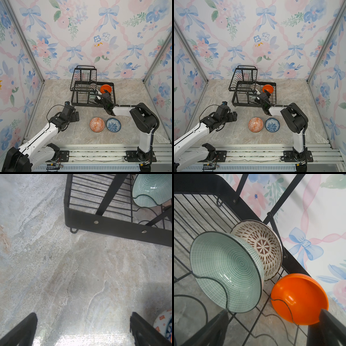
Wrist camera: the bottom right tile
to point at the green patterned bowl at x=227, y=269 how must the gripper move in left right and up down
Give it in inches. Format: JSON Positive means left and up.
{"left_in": 3.0, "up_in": 0.0}
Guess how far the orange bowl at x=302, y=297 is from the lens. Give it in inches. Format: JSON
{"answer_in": 8.2}
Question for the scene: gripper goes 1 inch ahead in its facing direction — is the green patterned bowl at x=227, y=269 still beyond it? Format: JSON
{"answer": true}
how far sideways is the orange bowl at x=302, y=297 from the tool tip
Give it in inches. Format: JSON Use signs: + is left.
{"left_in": -2.4}
